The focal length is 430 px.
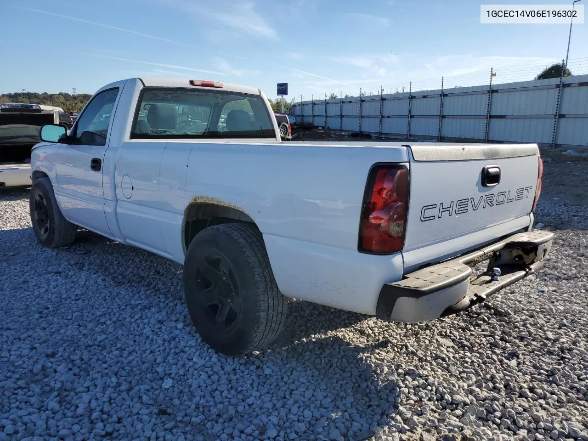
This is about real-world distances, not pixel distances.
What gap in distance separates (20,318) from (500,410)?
11.7 ft

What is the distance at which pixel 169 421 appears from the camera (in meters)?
2.37

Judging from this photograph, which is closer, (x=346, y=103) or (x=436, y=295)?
(x=436, y=295)

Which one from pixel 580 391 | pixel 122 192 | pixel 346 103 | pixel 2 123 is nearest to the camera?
pixel 580 391

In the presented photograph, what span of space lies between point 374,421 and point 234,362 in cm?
101

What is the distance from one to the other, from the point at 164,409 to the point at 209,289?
82 cm

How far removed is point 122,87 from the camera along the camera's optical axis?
163 inches

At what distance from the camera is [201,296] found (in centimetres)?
303

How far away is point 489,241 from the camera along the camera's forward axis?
297cm

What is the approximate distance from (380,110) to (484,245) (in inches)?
880

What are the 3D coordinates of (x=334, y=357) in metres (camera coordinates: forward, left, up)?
(3.00, -0.28, -0.95)

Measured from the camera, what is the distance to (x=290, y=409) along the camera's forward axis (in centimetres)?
246

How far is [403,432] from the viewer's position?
7.52 feet

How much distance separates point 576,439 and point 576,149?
1489cm

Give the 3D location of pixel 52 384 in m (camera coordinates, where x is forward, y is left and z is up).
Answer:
(2.65, 1.48, -1.01)

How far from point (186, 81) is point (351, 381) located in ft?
11.0

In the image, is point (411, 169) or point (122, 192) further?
point (122, 192)

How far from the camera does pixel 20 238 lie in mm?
6000

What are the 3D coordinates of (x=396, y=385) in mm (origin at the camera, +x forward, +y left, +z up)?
(2699, -639, -1025)

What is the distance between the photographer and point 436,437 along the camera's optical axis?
7.43 ft

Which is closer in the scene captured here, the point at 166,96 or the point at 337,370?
the point at 337,370

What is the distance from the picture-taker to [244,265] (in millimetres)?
2686

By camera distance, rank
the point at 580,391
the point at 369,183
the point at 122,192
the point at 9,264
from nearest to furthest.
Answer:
the point at 369,183
the point at 580,391
the point at 122,192
the point at 9,264
